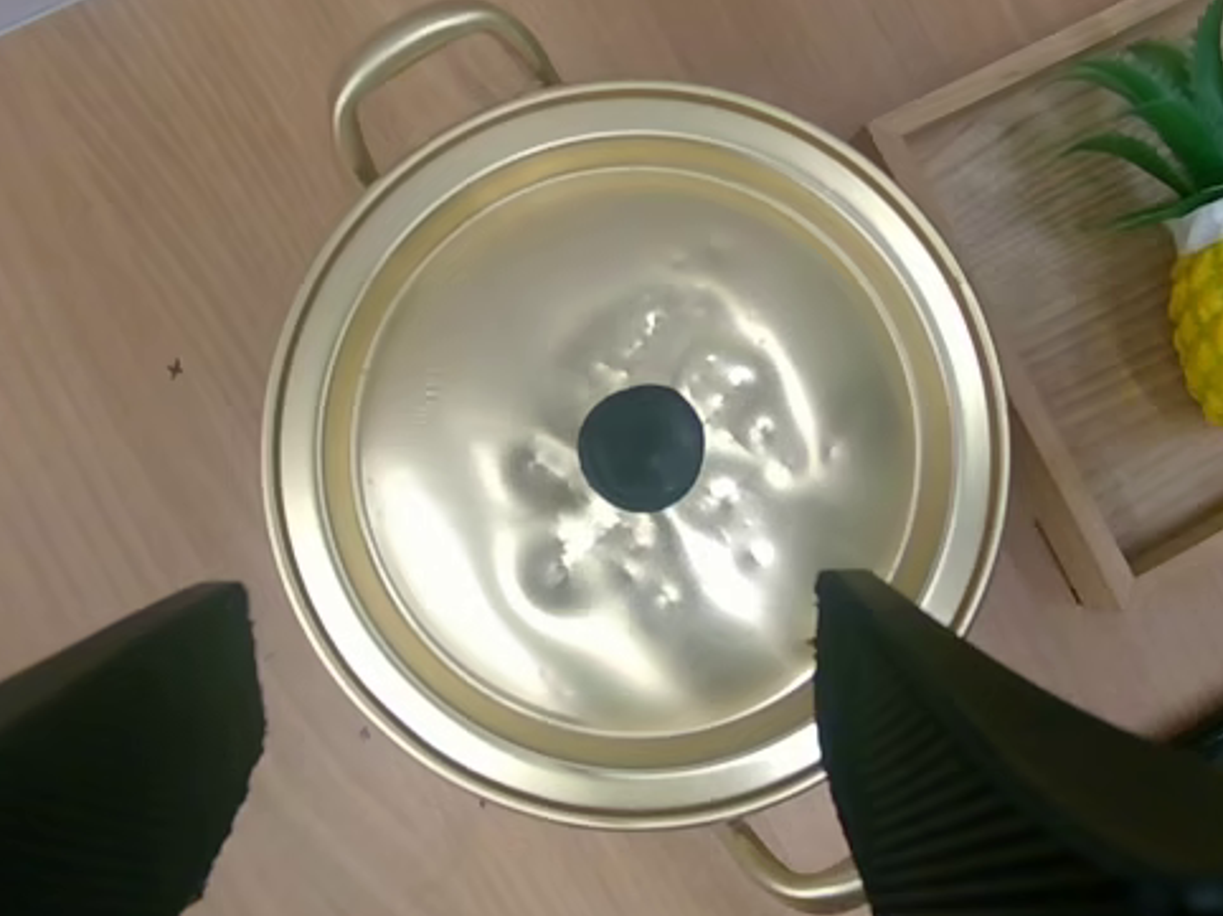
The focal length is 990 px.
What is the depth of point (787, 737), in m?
0.225
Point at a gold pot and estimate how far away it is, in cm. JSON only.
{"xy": [633, 361], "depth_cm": 22.7}
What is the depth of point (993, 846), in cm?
7.2
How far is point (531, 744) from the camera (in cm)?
22.2
